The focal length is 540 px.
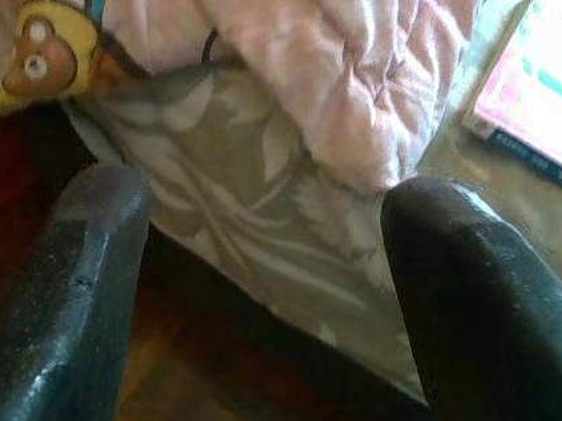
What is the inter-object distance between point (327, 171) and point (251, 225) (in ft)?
0.302

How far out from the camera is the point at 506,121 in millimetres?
318

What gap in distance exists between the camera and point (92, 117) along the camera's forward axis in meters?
0.410

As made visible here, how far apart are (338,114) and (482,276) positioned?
0.223 metres

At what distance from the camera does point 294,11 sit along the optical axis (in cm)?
27.9

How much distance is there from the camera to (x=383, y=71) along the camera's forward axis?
29.1cm

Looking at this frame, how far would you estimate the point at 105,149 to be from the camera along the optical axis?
1.442 ft

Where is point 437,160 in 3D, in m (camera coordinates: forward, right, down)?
(0.323, 0.091, -0.030)

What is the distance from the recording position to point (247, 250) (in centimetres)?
38.9

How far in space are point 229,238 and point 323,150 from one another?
0.136 m

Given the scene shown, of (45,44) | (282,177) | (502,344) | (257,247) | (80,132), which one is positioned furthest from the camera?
(80,132)

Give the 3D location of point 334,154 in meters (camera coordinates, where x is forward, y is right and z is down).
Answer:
(0.289, 0.028, -0.029)

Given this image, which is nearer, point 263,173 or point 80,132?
point 263,173

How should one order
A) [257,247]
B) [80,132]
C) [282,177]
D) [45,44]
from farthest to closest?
[80,132], [257,247], [282,177], [45,44]

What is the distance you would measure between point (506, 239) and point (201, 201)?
0.325 meters

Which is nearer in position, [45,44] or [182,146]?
[45,44]

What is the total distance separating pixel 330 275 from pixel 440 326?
28.8 centimetres

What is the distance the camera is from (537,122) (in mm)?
325

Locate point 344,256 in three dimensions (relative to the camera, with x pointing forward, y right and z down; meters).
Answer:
(0.351, 0.040, 0.030)

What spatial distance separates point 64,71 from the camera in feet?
0.953

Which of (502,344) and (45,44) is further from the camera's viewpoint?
(45,44)

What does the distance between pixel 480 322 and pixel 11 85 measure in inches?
11.58

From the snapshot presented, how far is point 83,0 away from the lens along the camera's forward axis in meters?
0.283
